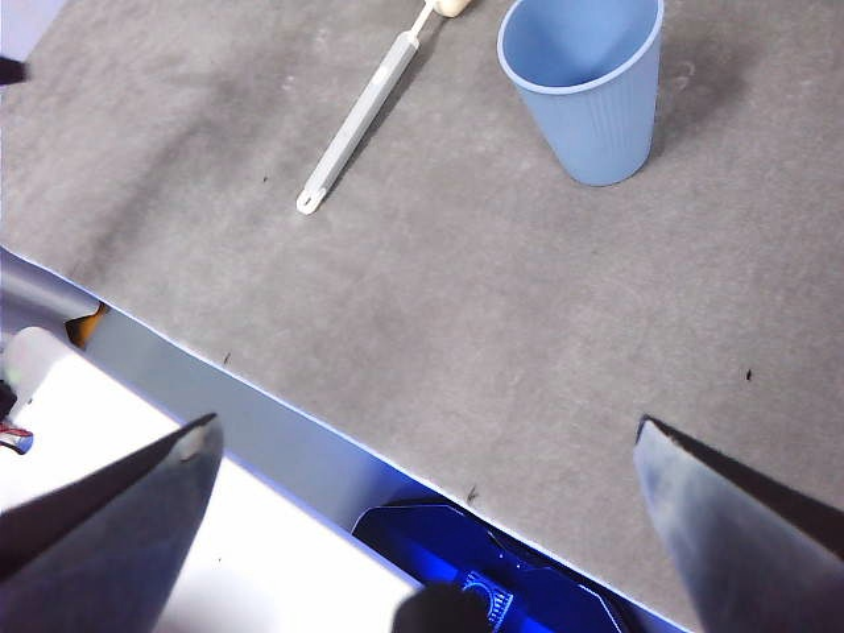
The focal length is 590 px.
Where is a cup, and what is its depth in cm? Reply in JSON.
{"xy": [578, 58], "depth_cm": 35.8}
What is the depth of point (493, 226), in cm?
40.2
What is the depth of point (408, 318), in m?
0.402
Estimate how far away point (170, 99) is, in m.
0.598
